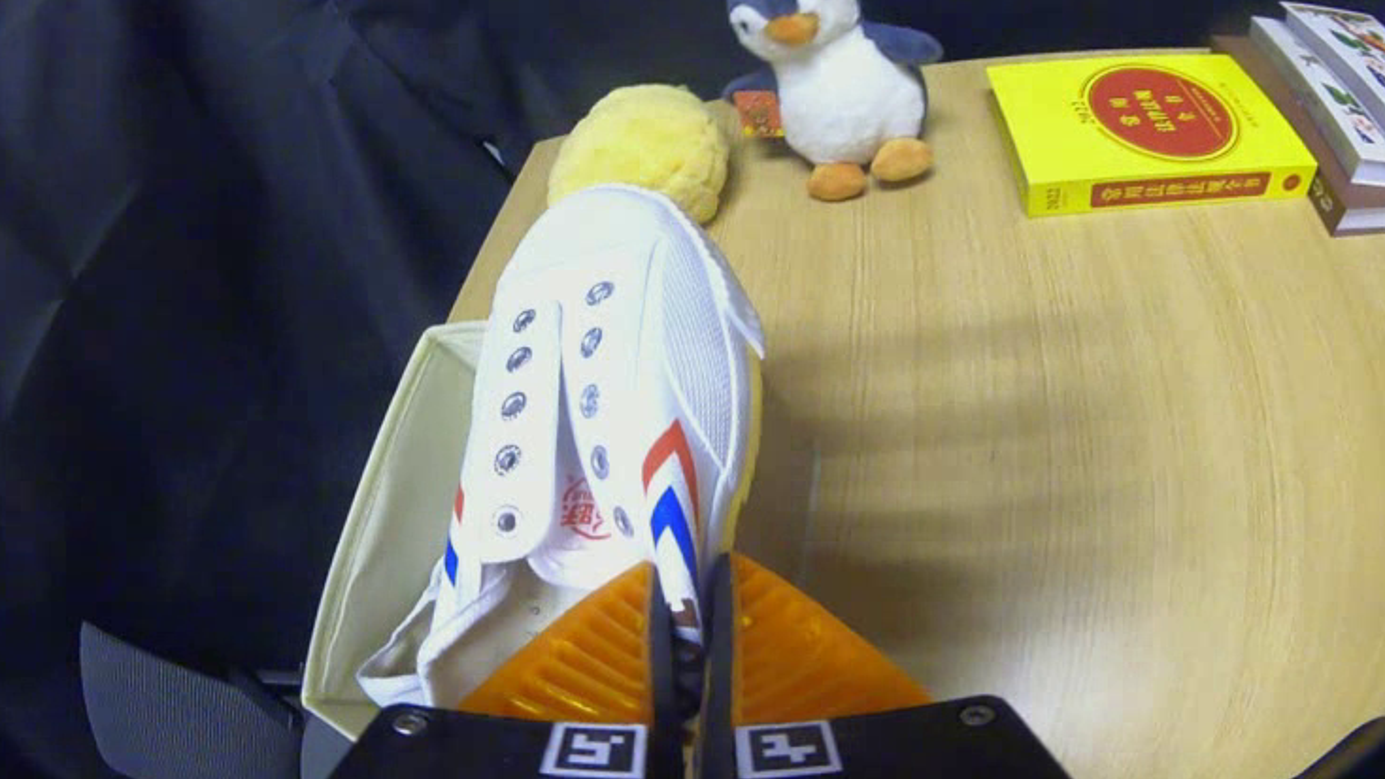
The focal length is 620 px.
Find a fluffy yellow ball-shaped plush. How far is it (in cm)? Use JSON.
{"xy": [640, 149], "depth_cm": 47.5}
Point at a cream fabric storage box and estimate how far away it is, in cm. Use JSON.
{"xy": [387, 532], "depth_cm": 29.2}
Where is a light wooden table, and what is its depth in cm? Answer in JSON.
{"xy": [1121, 434], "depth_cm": 29.7}
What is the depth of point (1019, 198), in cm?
42.2
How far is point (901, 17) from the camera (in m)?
0.60
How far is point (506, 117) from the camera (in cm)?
94.8
